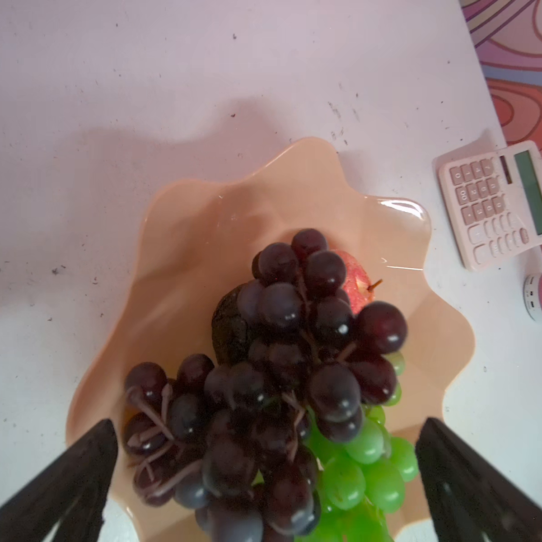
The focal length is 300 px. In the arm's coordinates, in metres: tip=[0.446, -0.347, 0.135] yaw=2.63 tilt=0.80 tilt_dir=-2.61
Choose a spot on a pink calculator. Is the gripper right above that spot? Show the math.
Pink calculator: at (498, 190)
Spot straight below the gripper: (231, 418)
Offset right in the picture ~ 0.363 m
Offset up in the picture ~ 0.187 m
Picture right, in the arm's axes = (cos(yaw), sin(yaw)) = (cos(2.63), sin(2.63)) = (-0.872, 0.490)
Picture up, in the arm's axes = (-sin(yaw), cos(yaw)) = (-0.490, -0.872)
Move = offset right * picture right + offset up * picture up = 0.363 * (-0.872, 0.490) + 0.187 * (-0.490, -0.872) = (-0.408, 0.015) m
Goal = tip + move = (0.446, -0.347) + (-0.408, 0.015) = (0.038, -0.332) m
Distance to move = sqrt((-0.408)**2 + 0.015**2) = 0.408 m
Lined up (within 0.02 m)? 0.408 >= 0.02, so no
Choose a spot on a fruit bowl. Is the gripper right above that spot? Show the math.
Fruit bowl: at (209, 224)
Spot straight below the gripper: (231, 418)
Offset right in the picture ~ 0.004 m
Offset up in the picture ~ 0.091 m
Picture right, in the arm's axes = (cos(yaw), sin(yaw)) = (cos(2.63), sin(2.63)) = (-0.872, 0.490)
Picture up, in the arm's axes = (-sin(yaw), cos(yaw)) = (-0.490, -0.872)
Move = offset right * picture right + offset up * picture up = 0.004 * (-0.872, 0.490) + 0.091 * (-0.490, -0.872) = (-0.048, -0.077) m
Goal = tip + move = (0.446, -0.347) + (-0.048, -0.077) = (0.398, -0.424) m
Distance to move = sqrt((-0.048)**2 + (-0.077)**2) = 0.091 m
Lined up (within 0.02 m)? 0.091 >= 0.02, so no
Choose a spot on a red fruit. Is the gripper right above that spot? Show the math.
Red fruit: at (357, 283)
Spot straight below the gripper: (231, 418)
Offset right in the picture ~ 0.101 m
Offset up in the picture ~ 0.060 m
Picture right, in the arm's axes = (cos(yaw), sin(yaw)) = (cos(2.63), sin(2.63)) = (-0.872, 0.490)
Picture up, in the arm's axes = (-sin(yaw), cos(yaw)) = (-0.490, -0.872)
Move = offset right * picture right + offset up * picture up = 0.101 * (-0.872, 0.490) + 0.060 * (-0.490, -0.872) = (-0.117, -0.003) m
Goal = tip + move = (0.446, -0.347) + (-0.117, -0.003) = (0.329, -0.350) m
Distance to move = sqrt((-0.117)**2 + (-0.003)**2) = 0.117 m
Lined up (within 0.02 m)? 0.117 >= 0.02, so no
